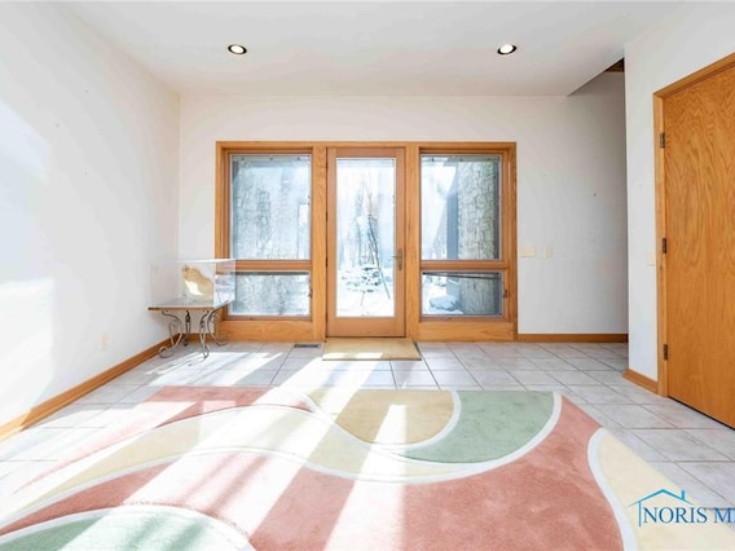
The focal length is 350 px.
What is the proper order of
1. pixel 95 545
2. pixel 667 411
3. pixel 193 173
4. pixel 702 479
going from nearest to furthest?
pixel 95 545 < pixel 702 479 < pixel 667 411 < pixel 193 173

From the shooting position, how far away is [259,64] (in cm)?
314

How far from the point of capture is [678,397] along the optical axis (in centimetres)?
241

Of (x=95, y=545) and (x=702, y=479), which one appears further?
(x=702, y=479)

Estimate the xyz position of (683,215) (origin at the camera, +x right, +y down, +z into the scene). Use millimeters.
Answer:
(2105, -401, 2393)

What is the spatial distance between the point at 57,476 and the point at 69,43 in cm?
266

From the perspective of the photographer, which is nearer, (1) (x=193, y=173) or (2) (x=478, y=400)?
(2) (x=478, y=400)

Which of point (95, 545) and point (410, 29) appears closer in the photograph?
point (95, 545)

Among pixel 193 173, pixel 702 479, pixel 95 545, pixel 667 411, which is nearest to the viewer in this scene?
pixel 95 545

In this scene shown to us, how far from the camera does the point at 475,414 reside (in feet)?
7.01

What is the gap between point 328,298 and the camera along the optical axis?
400cm

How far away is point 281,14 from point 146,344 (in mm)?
2937

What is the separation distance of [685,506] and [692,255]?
1.64 m

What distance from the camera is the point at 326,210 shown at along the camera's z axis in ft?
13.0

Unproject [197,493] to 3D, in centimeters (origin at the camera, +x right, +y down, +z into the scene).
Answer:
(-67, 86, 138)

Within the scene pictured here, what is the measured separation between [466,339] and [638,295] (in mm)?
1658

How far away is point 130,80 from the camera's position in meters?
2.96

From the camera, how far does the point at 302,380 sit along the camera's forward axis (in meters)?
2.70

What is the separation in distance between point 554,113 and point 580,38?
1.19 m

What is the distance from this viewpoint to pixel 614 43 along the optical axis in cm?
286

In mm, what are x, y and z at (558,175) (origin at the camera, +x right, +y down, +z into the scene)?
(2104, -1108, 3942)

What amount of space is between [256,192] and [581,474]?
12.4ft

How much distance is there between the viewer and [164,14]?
2449 mm
